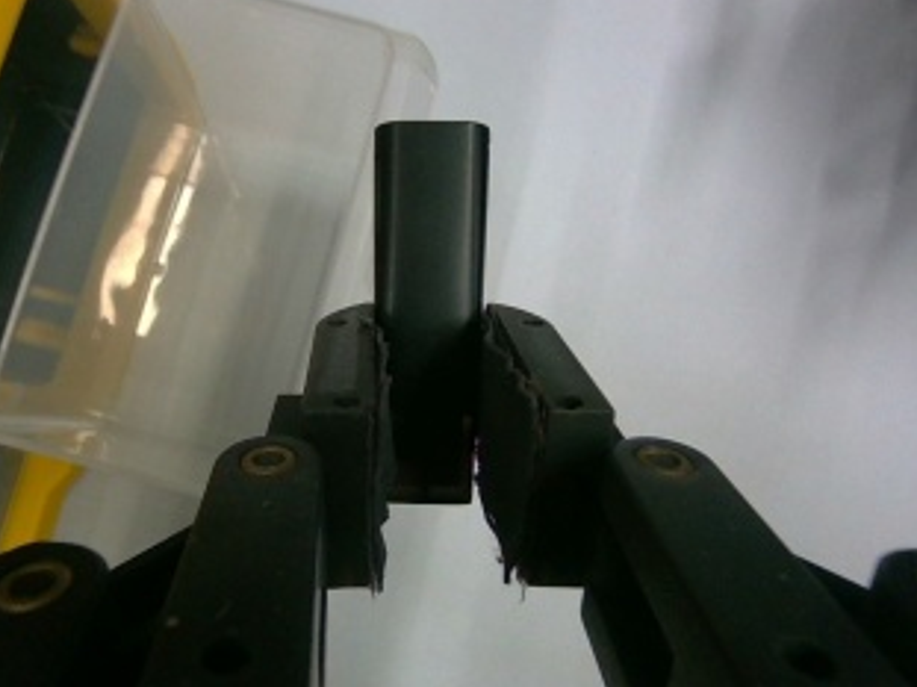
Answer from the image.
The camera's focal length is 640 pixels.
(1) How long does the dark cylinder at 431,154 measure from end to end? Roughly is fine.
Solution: 5 cm
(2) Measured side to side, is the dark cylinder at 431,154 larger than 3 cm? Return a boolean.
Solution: False
